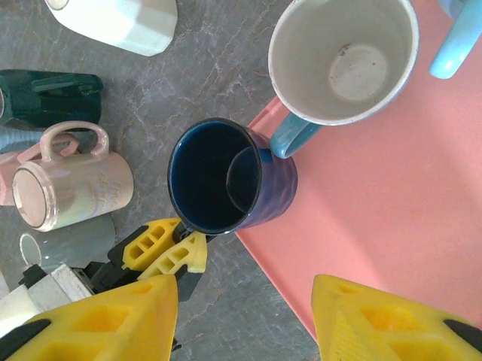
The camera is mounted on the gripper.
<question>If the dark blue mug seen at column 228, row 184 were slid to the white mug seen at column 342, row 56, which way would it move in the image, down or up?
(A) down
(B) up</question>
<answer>(B) up</answer>
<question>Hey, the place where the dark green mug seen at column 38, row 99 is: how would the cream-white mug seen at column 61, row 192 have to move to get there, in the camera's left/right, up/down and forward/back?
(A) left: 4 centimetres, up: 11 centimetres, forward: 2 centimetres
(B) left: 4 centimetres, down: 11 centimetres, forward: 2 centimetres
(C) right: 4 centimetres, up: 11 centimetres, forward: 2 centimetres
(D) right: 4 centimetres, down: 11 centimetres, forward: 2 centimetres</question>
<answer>(A) left: 4 centimetres, up: 11 centimetres, forward: 2 centimetres</answer>
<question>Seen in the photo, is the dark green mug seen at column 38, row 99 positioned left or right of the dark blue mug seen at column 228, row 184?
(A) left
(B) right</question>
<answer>(A) left</answer>
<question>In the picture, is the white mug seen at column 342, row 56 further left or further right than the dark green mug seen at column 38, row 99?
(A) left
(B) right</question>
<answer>(B) right</answer>
